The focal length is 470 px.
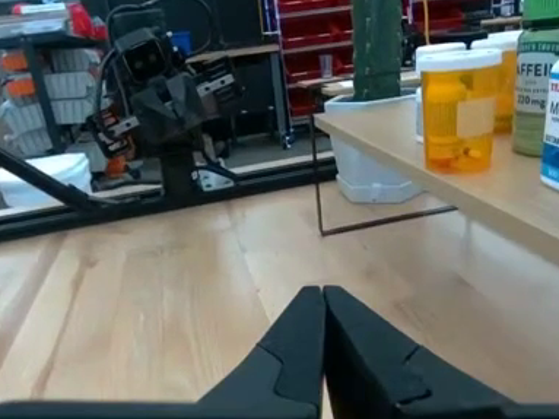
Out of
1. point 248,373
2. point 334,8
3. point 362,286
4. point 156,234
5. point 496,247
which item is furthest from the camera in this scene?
point 334,8

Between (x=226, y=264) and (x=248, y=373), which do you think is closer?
(x=248, y=373)

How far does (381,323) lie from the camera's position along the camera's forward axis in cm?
8.4

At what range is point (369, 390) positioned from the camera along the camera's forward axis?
6.7cm

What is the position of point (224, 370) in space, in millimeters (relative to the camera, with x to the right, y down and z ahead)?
(-43, 125, 363)

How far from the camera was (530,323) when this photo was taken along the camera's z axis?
0.373 m

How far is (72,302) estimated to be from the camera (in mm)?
494

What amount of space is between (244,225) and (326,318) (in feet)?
1.833

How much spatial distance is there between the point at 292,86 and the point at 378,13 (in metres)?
4.051

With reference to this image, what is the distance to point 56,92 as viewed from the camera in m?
2.596

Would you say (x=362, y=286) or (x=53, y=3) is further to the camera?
(x=53, y=3)

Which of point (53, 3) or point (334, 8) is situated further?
point (334, 8)

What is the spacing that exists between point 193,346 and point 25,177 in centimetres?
43.6

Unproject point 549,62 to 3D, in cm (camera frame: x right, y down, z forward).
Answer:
(15.0, -8.2, 26.6)

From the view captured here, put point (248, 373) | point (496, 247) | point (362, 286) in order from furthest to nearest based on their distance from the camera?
point (496, 247), point (362, 286), point (248, 373)

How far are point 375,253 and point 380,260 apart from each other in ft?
0.057

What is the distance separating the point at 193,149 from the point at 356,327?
0.668m

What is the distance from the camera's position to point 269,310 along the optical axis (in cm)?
43.7

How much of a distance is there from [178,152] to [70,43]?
92.70 inches

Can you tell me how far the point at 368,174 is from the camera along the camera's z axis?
2.113 feet

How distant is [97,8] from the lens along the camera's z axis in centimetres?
426.9

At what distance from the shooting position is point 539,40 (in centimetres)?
26.8

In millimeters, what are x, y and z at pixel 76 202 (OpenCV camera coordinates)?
(-305, -11, 705)
